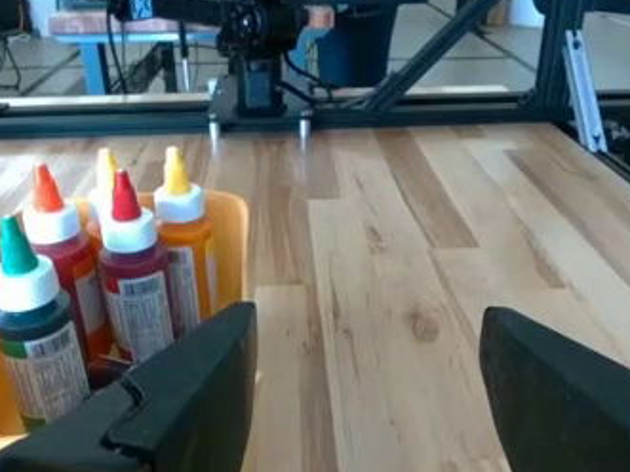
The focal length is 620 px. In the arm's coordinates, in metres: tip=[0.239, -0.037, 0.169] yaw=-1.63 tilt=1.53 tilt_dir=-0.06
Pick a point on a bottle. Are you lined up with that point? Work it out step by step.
Bottle: at (29, 316)
Where the gripper would land if lowered vertically: below the picture
Error right in the picture: about -0.141 m
Error up in the picture: about 0.141 m
Picture right, in the arm's axes = (cos(yaw), sin(yaw)) = (cos(-1.63), sin(-1.63)) = (-0.059, -0.998)
Picture up, in the arm's axes = (-sin(yaw), cos(yaw)) = (0.998, -0.059)
Move = error right * picture right + error up * picture up = -0.141 * (-0.059, -0.998) + 0.141 * (0.998, -0.059) = (0.149, 0.132) m
Target = tip + move = (0.239, -0.037) + (0.149, 0.132) = (0.388, 0.095) m
Distance to move = sqrt(0.149^2 + 0.132^2) = 0.199 m
Lined up (within 0.02 m)? 0.199 >= 0.02, so no
